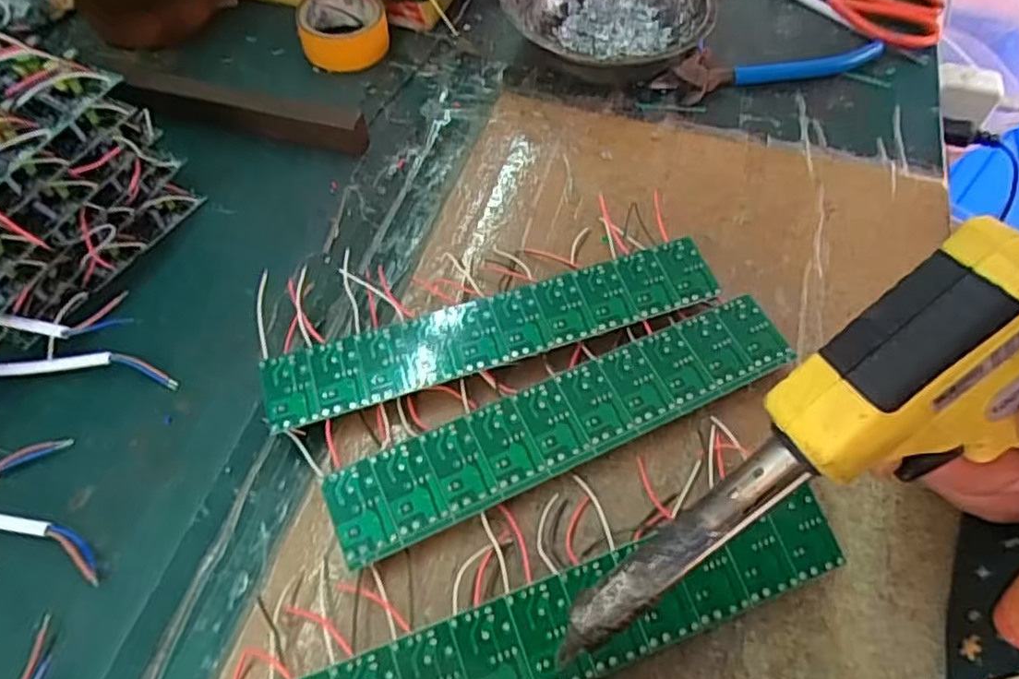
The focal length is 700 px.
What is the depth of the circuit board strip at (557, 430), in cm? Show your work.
Edge pixels: (334, 532), (772, 323)
Real span ≈ 20.5 cm
Apparent span = √((772 - 334)² + (532 - 323)²) = 485 px
Distance from the camera = focal length · real span / apparent span = 700 · 20.5 / 485 = 29.6 cm
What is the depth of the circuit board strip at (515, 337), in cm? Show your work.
Edge pixels: (262, 399), (707, 264)
Real span ≈ 21.0 cm
Apparent span = √((707 - 262)² + (399 - 264)²) = 465 px
Distance from the camera = focal length · real span / apparent span = 700 · 21.0 / 465 = 31.6 cm
